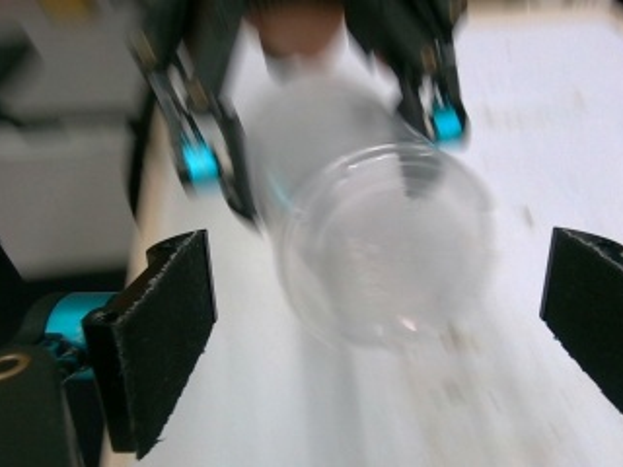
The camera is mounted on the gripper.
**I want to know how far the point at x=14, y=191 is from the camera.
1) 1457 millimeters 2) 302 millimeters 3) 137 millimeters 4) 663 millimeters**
1

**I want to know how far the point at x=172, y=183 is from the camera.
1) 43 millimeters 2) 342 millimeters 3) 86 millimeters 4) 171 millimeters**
2

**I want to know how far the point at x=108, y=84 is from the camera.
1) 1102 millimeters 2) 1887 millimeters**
2

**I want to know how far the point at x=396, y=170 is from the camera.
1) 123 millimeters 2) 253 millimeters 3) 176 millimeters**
1

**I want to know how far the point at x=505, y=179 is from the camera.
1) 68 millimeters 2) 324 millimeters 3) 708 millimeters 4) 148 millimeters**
2

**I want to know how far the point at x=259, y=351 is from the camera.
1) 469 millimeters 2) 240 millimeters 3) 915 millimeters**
2

